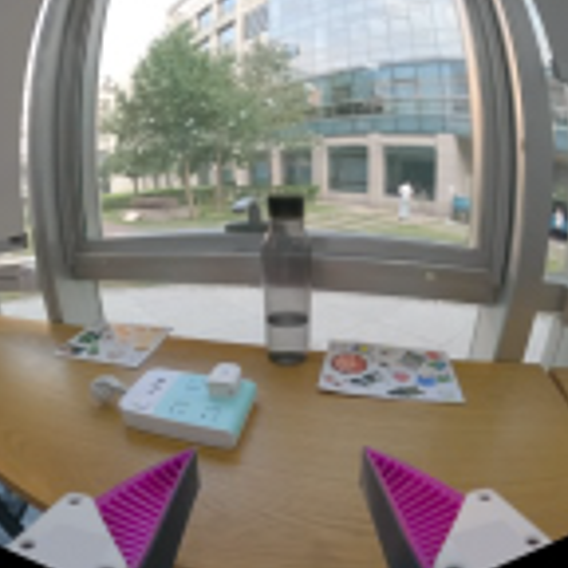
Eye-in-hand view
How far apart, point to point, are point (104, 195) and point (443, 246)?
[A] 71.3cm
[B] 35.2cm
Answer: [A] 71.3cm
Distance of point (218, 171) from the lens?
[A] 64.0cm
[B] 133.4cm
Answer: [A] 64.0cm
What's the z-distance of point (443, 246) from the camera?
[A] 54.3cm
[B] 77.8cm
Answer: [A] 54.3cm
